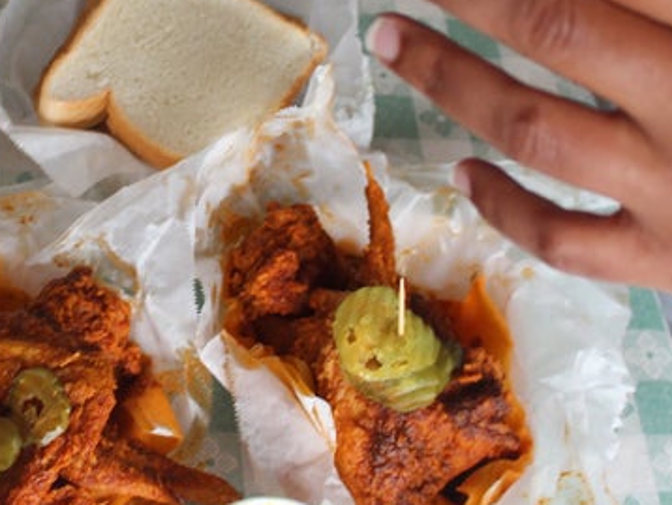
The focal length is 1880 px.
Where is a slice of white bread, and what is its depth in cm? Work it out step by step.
Location: (171, 57)
Opposite edges: (51, 61), (325, 53)
Apparent span = √((325 - 51)² + (61 - 53)²) = 274 px
Physical span ≈ 11.1 cm
Distance = focal length × physical span / apparent span = 1880 × 11.1 / 274 = 76.2 cm
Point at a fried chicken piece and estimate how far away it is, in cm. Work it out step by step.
Location: (370, 430)
Opposite edges: (261, 220), (453, 490)
Apparent span = √((453 - 261)² + (490 - 220)²) = 331 px
Physical span ≈ 11.5 cm
Distance = focal length × physical span / apparent span = 1880 × 11.5 / 331 = 65.3 cm
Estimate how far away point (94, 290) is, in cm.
66.0
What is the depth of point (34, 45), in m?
0.765
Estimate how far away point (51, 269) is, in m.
0.680
